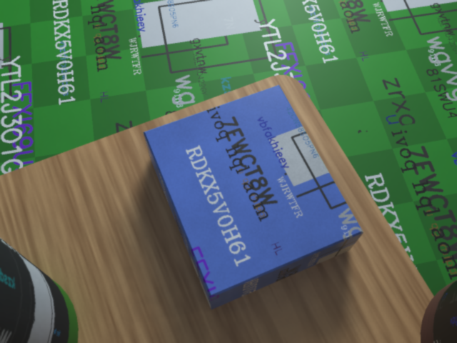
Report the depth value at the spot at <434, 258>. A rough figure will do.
About 24 centimeters
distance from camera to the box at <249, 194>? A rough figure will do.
About 22 centimeters
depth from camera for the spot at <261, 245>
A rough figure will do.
About 21 centimeters
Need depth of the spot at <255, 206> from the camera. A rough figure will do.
About 22 centimeters
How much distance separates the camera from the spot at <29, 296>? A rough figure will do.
About 16 centimeters
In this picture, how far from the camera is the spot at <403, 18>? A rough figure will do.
About 31 centimeters
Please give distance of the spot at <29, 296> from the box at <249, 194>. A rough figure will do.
About 10 centimeters
